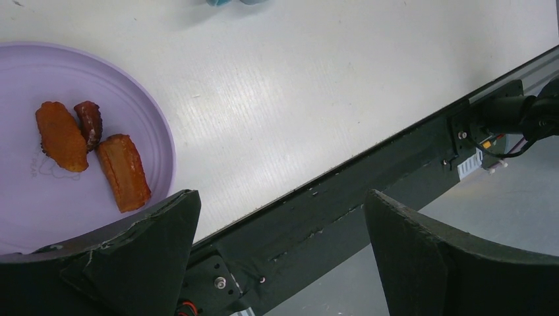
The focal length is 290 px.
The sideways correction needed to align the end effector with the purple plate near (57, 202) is 21.0 centimeters left.
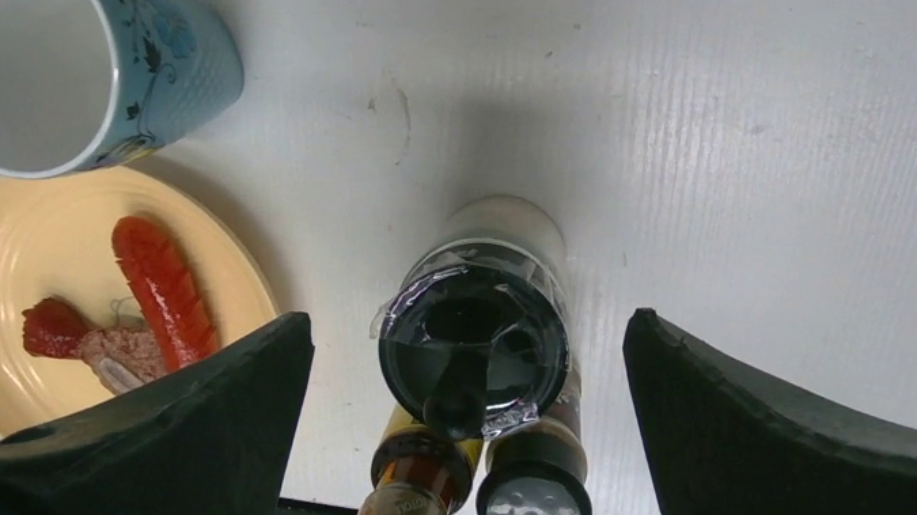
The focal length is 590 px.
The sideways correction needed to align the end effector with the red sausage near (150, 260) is 15.9 centimeters left.
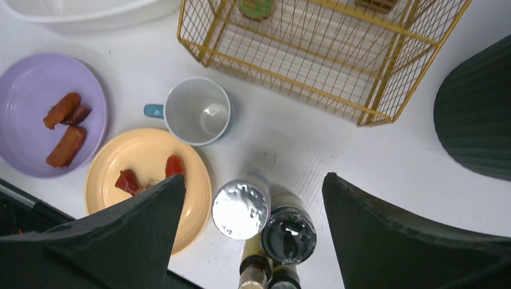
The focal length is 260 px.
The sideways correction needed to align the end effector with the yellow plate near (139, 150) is 18.2 centimeters left.
